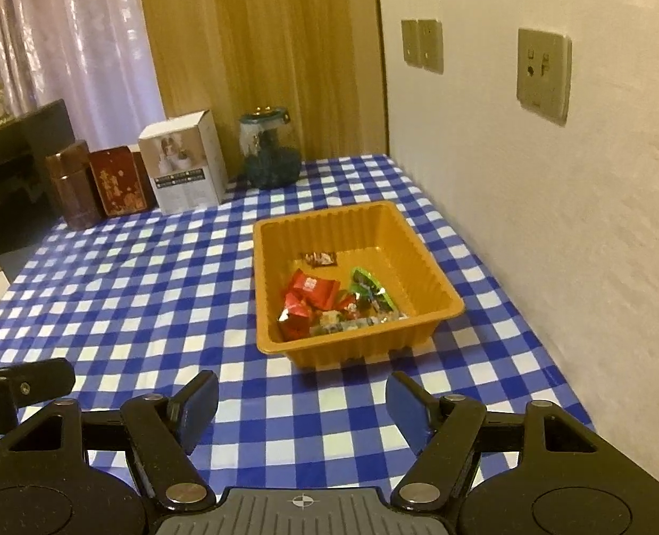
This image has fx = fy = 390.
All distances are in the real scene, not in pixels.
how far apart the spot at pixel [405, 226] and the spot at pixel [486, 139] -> Best guess: 16.7 centimetres.
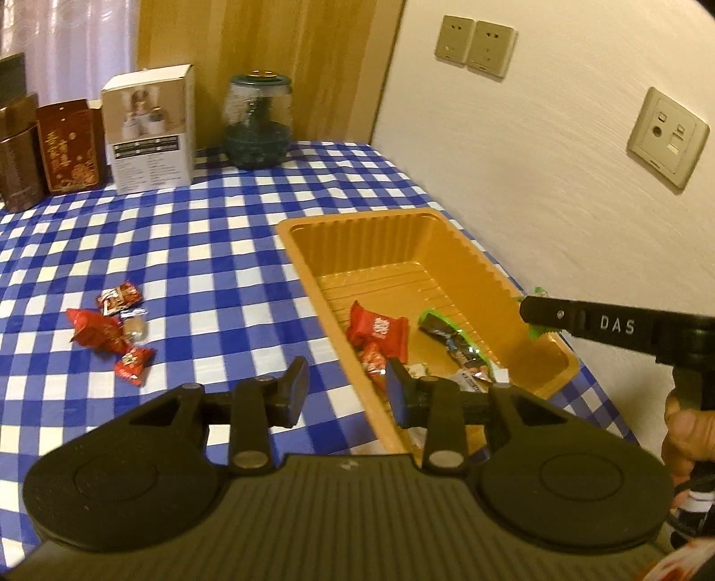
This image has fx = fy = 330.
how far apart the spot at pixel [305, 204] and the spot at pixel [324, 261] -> Best guess: 15.8 centimetres.
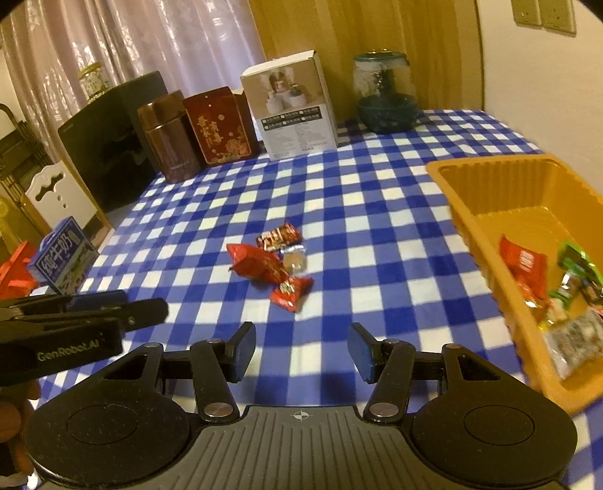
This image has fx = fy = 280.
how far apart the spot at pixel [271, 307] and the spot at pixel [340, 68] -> Best guess: 52.4 centimetres.
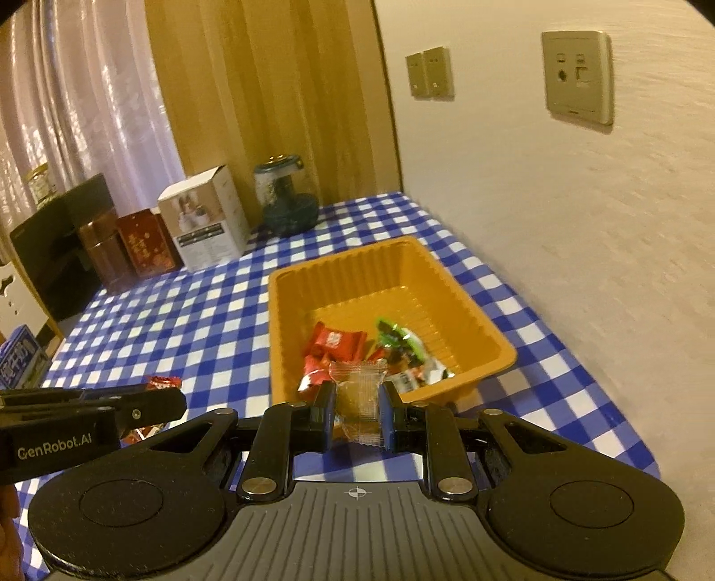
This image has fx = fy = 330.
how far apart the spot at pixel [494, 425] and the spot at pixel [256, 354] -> Best guess: 39.0 centimetres.
